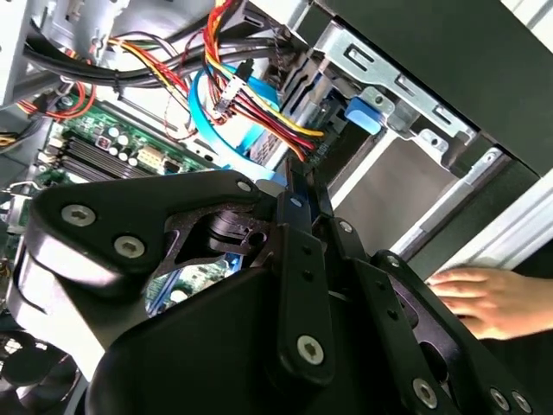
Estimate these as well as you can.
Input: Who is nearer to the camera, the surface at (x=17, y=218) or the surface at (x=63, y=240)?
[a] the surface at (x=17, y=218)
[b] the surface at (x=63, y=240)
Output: [b]
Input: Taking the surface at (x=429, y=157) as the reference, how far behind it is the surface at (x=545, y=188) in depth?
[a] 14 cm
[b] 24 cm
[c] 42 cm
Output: [a]
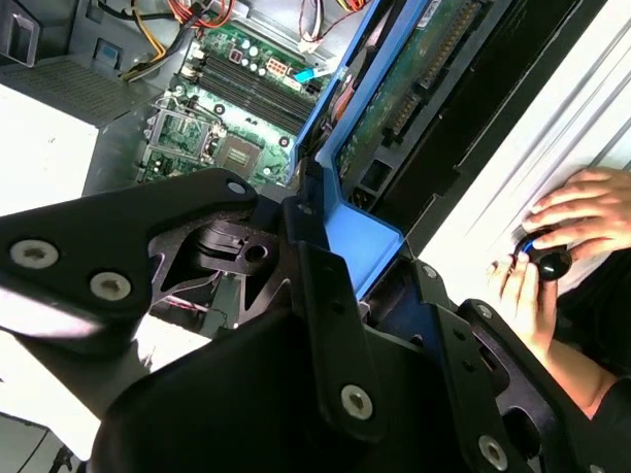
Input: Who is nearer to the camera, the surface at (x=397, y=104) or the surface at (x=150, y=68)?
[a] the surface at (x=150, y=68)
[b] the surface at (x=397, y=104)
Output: [b]
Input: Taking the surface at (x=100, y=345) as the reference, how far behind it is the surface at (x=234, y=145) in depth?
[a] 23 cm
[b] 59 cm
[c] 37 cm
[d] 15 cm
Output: [c]
